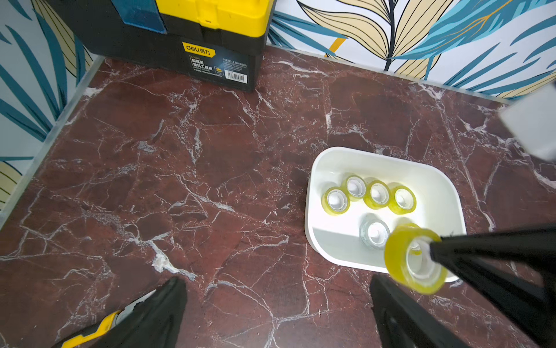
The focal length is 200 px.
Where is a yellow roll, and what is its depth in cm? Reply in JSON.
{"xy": [402, 204], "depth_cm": 35.6}
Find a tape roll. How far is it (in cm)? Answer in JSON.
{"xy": [414, 270], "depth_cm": 16.0}
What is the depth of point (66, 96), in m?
0.391
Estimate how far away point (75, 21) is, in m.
0.315
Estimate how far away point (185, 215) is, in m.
0.310
